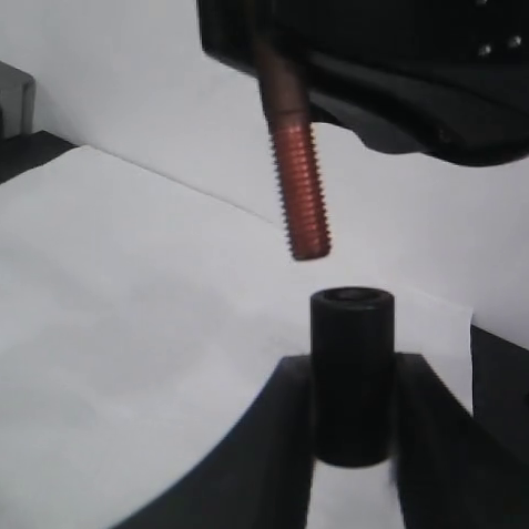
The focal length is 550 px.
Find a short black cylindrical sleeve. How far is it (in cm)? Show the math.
Position in the image: (352, 334)
Edge pixels: (351, 287), (355, 467)
Size in the image = √((355 - 351)² + (467 - 287)²) = 180 px
Real size ≈ 3.5 cm
Distance = focal length · real size / size in the image = 550 · 3.5 / 180 = 10.7 cm
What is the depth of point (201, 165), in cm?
70.9
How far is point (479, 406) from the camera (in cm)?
58.3
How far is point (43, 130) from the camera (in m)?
0.734
